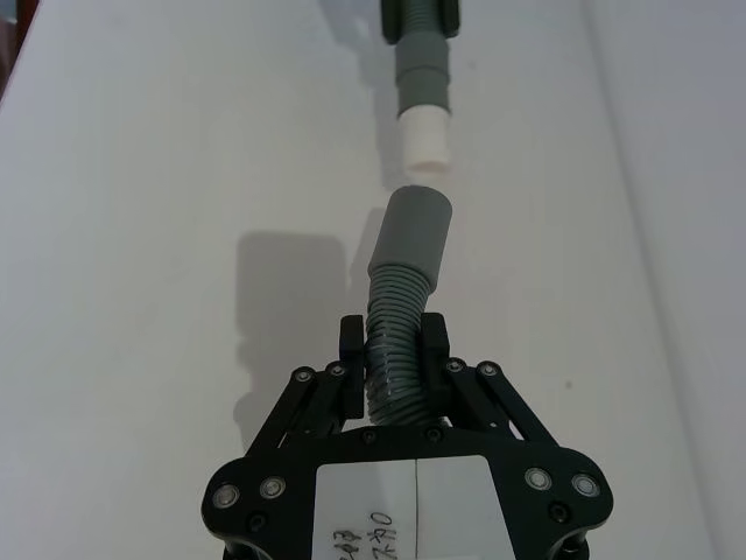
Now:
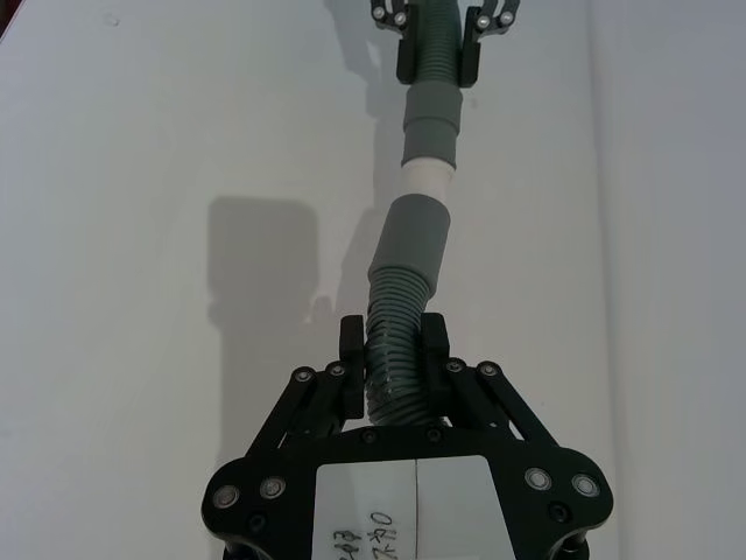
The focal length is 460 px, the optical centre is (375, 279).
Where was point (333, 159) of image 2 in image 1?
[338, 130]
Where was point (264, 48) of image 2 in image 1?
[254, 34]
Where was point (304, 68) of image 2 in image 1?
[296, 48]
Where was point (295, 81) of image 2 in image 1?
[289, 61]
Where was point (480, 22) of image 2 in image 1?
out of view
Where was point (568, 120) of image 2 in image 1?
[565, 69]
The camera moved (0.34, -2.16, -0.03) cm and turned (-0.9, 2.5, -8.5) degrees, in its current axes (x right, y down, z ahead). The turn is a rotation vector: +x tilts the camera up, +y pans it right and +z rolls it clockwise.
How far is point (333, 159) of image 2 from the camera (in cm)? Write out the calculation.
In image 1: (338, 130)
Lens distortion: small
Without the rotation = (338, 130) rotated by (0.9, -2.5, 8.5) degrees = (341, 116)
Parallax in y = 116 − 159 = -43 px
Pixels from centre = 116 − 279 = -163 px
Depth = (focal length × move down − pixels from centre × move ahead) / parallax = (460 × (-2.16) − (-163) × (-0.03)) / (-43) = (-993.6 − 4.89) / (-43) = -998.49 / (-43) = 23.2 cm
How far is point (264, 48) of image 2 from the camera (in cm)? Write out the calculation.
In image 1: (254, 34)
Lens distortion: small
Without the rotation = (254, 34) rotated by (0.9, -2.5, 8.5) degrees = (270, 5)
Parallax in y = 5 − 48 = -43 px
Pixels from centre = 5 − 279 = -274 px
Depth = (focal length × move down − pixels from centre × move ahead) / parallax = (460 × (-2.16) − (-274) × (-0.03)) / (-43) = (-993.6 − 8.22) / (-43) = -1001.82 / (-43) = 23.3 cm
